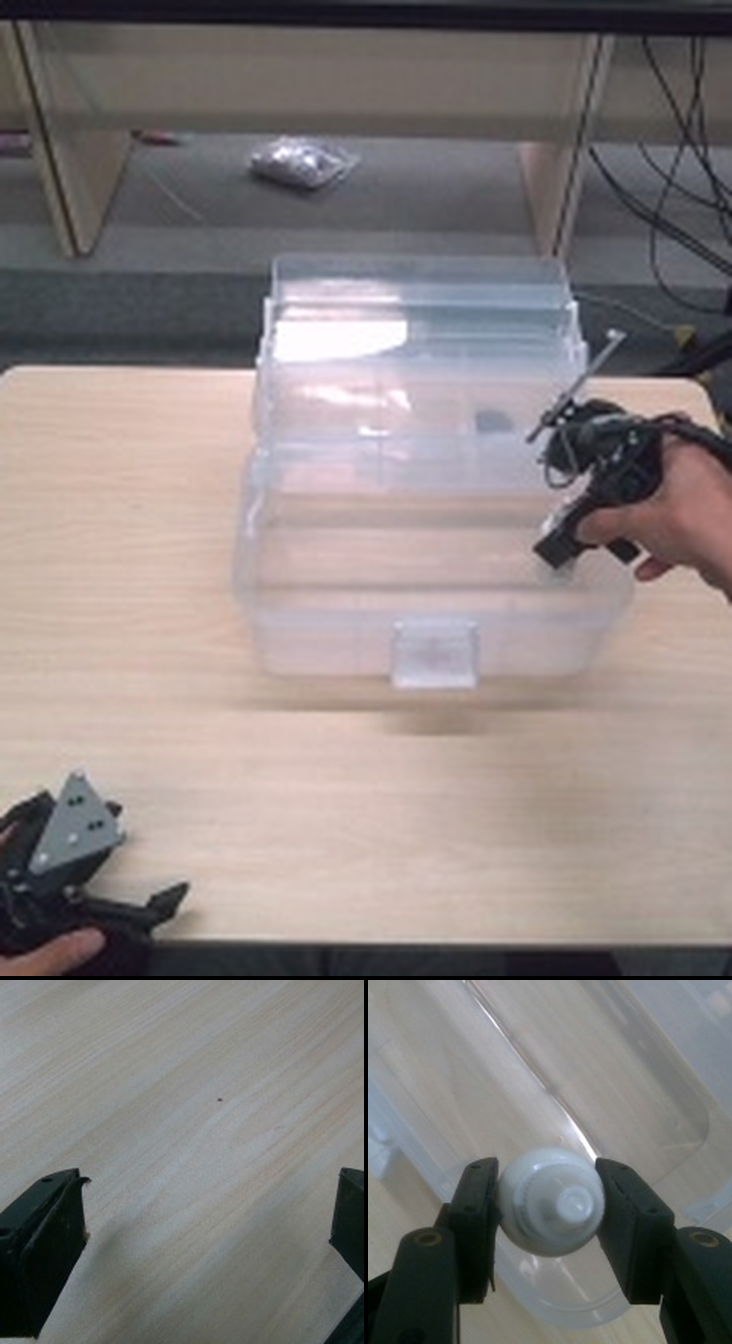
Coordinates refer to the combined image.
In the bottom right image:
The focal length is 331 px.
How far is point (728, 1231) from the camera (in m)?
0.254
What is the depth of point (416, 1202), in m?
0.252
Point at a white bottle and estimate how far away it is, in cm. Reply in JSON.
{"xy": [550, 1202], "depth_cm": 7.9}
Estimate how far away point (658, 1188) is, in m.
0.254
